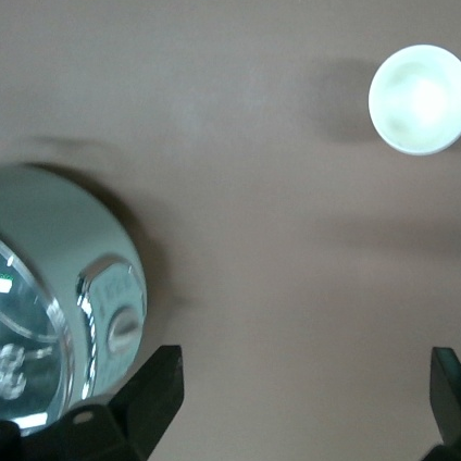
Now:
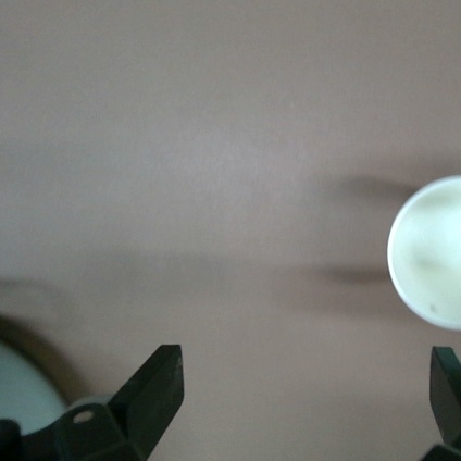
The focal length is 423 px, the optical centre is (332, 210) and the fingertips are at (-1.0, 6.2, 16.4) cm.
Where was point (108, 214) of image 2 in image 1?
[152, 87]
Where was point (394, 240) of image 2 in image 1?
[373, 98]
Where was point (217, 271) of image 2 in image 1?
[241, 132]
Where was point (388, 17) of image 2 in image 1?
out of view
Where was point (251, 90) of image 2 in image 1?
out of view
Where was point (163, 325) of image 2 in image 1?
[199, 175]
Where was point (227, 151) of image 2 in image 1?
[248, 37]
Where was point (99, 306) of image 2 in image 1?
[148, 160]
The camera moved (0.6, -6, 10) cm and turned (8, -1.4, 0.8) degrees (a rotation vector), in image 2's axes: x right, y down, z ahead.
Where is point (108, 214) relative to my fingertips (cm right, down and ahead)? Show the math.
Same point in image 1: (152, 87)
Lens distortion: small
With the camera's turn undone = (152, 87) rotated by (-8, 1.4, -0.8) degrees = (168, 152)
Shift in y = 152 - 214 = -62 px
Pixels from centre = 152 - 210 = -58 px
Depth = (focal length * move down - pixels from centre * move ahead) / shift = (423 * (-6) - (-58) * 10) / (-62) = (-2538 - (-580)) / (-62) = -1958 / (-62) = 31.6 cm
Right of the camera ≈ -16.9 cm
Down from the camera ≈ 0.3 cm
Offset = (right, down, depth) - fingertips = (-16.9, 0.3, 31.6) - (-1.0, 6.2, 16.4) = (-15.9, -5.9, 15.2) cm
Between the fingers? no
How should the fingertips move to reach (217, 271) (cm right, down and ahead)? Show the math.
Same point in image 1: (241, 132)
Lens distortion: small
With the camera's turn undone = (241, 132) rotated by (-8, 1.4, -0.8) degrees = (252, 193)
Shift in y = 193 - 271 = -78 px
Pixels from centre = 193 - 210 = -17 px
Depth = (focal length * move down - pixels from centre * move ahead) / shift = (423 * (-6) - (-17) * 10) / (-78) = (-2538 - (-170)) / (-78) = -2368 / (-78) = 30.4 cm
Right of the camera = (x - centre x) * depth / focal length = (217 - 332) * 30.4 / 423 = -8.3 cm
Down from the camera = (y - centre y) * depth / focal length = (271 - 210) * 30.4 / 423 = 4.4 cm
Offset = (right, down, depth) - fingertips = (-8.3, 4.4, 30.4) - (-1.0, 6.2, 16.4) = (-7.3, -1.8, 14.0) cm
Between the fingers? no
